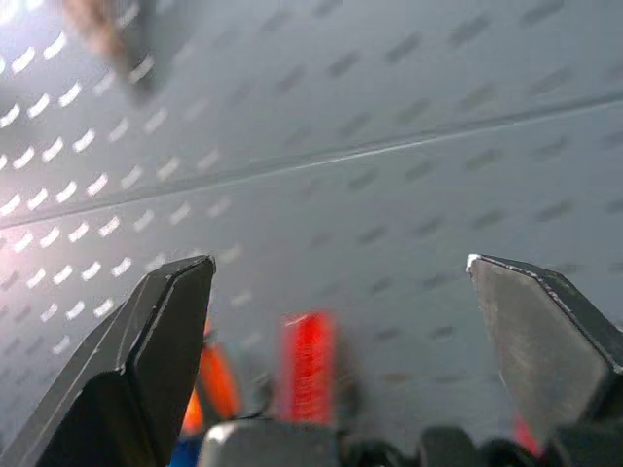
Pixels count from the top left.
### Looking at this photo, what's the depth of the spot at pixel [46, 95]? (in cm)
20.6 cm

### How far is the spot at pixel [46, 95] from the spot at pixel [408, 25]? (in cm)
19.2 cm

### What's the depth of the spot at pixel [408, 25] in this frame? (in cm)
14.1 cm

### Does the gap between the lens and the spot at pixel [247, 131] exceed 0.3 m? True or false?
false

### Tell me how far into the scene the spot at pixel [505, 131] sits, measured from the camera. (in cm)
13.9 cm

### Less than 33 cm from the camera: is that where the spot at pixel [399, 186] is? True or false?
true

